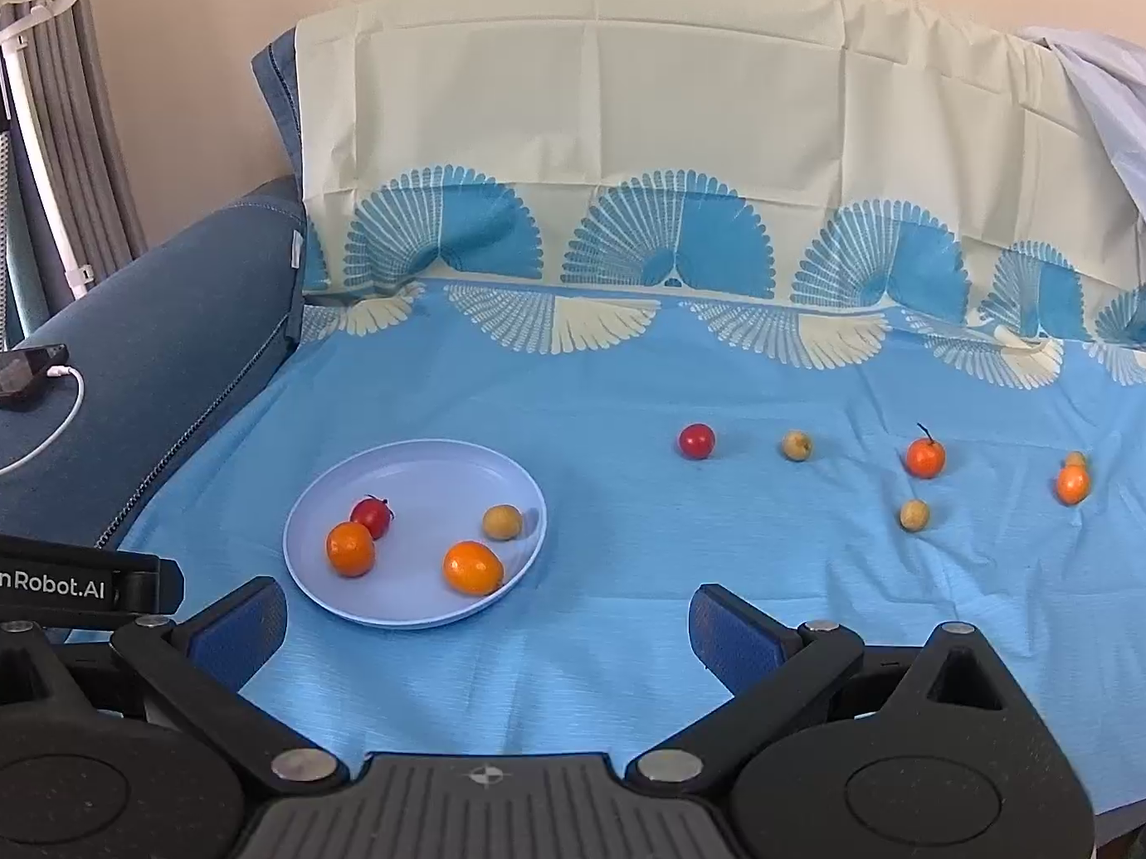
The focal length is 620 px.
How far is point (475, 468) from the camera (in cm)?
51.1
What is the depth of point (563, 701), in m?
0.346
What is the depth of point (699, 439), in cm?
50.9
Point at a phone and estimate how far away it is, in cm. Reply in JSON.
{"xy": [4, 380], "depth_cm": 38.7}
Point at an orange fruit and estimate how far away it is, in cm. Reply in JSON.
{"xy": [475, 570], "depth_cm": 40.6}
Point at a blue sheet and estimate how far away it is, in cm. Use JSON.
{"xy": [580, 660], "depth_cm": 36.9}
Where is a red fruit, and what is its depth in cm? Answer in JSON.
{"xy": [373, 514], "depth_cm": 46.0}
